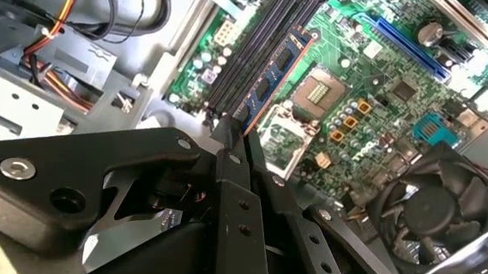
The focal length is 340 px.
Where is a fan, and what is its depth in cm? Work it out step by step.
Pixel: (434, 207)
Opposite edges: (408, 171), (476, 269)
Apparent size = √((476 − 408)² + (269 − 171)²) = 119 px
Actual size ≈ 9.3 cm
Depth = focal length × actual size ÷ apparent size = 340 × 9.3 ÷ 119 = 26.6 cm
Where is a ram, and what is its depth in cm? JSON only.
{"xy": [270, 79], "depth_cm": 14.9}
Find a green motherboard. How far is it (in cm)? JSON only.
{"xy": [376, 72], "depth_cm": 30.9}
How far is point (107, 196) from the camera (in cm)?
9.0
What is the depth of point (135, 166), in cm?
9.1
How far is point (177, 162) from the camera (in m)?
0.105
